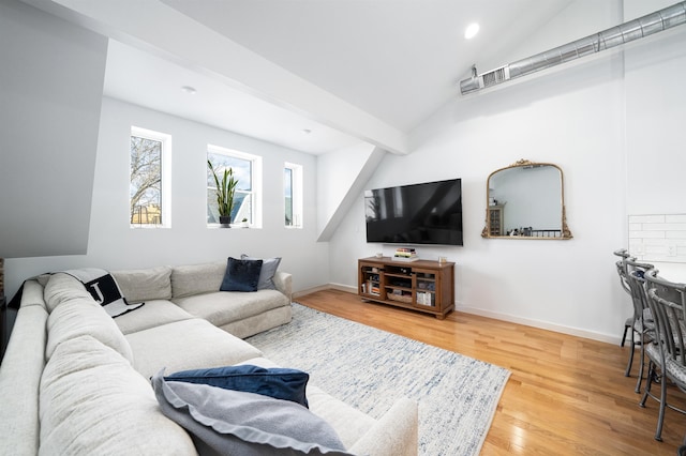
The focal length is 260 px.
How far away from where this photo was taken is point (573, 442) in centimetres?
154

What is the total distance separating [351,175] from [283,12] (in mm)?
2736

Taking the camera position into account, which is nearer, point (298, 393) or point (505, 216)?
point (298, 393)

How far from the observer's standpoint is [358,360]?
2465mm

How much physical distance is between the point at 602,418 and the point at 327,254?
14.1 ft

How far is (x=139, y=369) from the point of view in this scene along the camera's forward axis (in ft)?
4.96

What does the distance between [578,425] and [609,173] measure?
8.08 feet

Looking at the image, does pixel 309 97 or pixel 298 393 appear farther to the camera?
pixel 309 97

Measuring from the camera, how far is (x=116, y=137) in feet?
9.37

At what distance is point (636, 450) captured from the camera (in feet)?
4.85

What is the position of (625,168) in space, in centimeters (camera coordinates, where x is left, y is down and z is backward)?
(-282, -59, -264)

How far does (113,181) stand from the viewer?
2848 millimetres

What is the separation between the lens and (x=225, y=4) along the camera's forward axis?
1.86m

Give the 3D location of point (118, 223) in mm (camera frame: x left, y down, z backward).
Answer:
(2459, -53, -2893)

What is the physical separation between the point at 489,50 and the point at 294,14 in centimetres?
245

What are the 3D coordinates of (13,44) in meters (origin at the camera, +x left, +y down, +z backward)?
(1.90, -1.06, -1.53)

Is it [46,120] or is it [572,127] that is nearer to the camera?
[46,120]

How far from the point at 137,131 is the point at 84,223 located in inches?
49.5

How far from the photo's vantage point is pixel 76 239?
8.35ft

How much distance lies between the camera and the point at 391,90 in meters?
3.20

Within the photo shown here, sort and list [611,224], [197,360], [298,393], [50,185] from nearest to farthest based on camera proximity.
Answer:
[298,393] < [197,360] < [50,185] < [611,224]

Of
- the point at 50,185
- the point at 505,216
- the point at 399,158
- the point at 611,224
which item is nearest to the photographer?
the point at 50,185

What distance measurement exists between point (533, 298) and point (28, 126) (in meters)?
4.86
